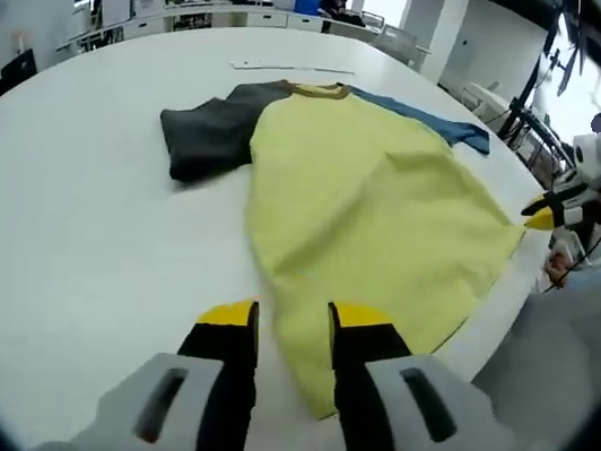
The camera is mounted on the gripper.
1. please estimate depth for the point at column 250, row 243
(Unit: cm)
That's 17.3 centimetres.
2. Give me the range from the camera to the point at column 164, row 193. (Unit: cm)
Somewhere near 18.2 centimetres.
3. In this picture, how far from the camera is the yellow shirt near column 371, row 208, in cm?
It's about 21.2 centimetres away.
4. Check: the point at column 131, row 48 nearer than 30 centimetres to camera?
no
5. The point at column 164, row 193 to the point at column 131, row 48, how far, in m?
About 0.741 metres, straight-line.
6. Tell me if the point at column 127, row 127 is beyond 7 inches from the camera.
yes
